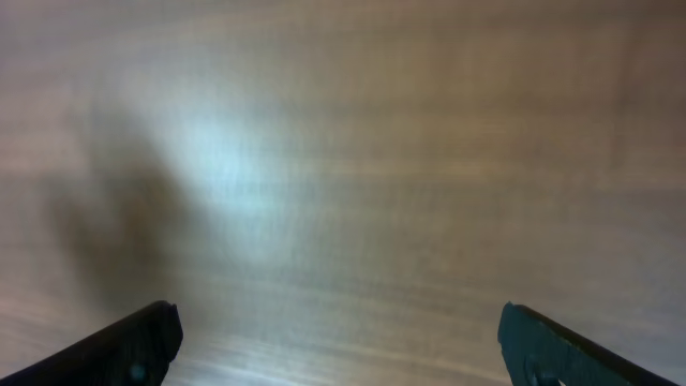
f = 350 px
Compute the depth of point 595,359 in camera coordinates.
That's 0.062 m.
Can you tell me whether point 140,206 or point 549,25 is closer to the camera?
Point 549,25 is the nearer one.
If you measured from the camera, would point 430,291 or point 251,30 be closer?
The closer one is point 430,291.
